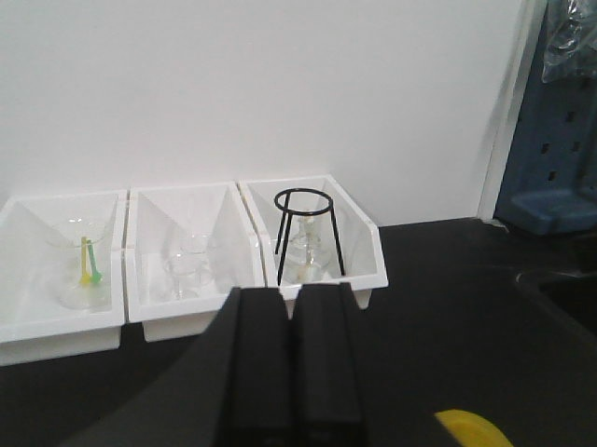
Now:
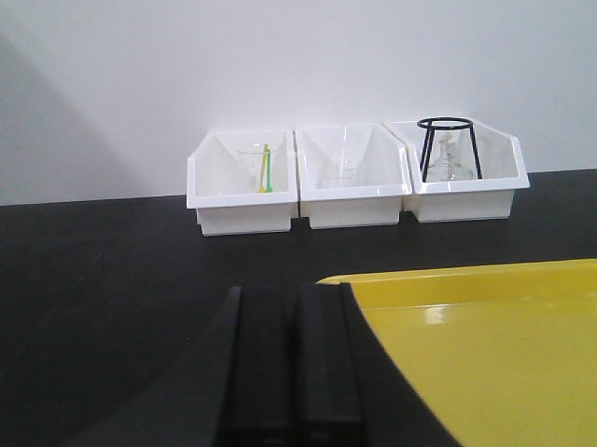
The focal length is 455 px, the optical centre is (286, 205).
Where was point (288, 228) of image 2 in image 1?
[117, 346]
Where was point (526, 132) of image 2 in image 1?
[385, 187]
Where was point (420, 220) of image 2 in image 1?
hidden
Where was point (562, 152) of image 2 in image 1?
[418, 205]
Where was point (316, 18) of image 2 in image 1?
[150, 62]
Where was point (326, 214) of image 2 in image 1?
[165, 327]
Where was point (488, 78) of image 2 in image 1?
[349, 135]
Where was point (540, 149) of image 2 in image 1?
[398, 203]
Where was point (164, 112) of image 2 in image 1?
out of view
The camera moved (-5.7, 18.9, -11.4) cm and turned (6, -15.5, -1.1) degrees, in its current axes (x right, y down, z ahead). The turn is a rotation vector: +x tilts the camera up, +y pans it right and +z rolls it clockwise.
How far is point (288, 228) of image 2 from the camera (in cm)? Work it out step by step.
Match in image 1: (117, 346)
Lens distortion: small
Without the rotation = (117, 346) rotated by (-6, 15.5, 1.1) degrees = (241, 388)
Shift in y = 388 − 228 = 160 px
Pixels from centre = 388 − 205 = 183 px
Depth = (focal length × move down − pixels from centre × move ahead) / shift = (455 × 18.9 − 183 × (-11.4)) / 160 = (8599.5 − (-2086.2)) / 160 = 10685.7 / 160 = 66.8 cm
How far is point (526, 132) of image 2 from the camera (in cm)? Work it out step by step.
Match in image 1: (385, 187)
Lens distortion: small
Without the rotation = (385, 187) rotated by (-6, 15.5, 1.1) degrees = (526, 239)
Shift in y = 239 − 132 = 107 px
Pixels from centre = 239 − 205 = 34 px
Depth = (focal length × move down − pixels from centre × move ahead) / shift = (455 × 18.9 − 34 × (-11.4)) / 107 = (8599.5 − (-387.6)) / 107 = 8987.1 / 107 = 84.0 cm
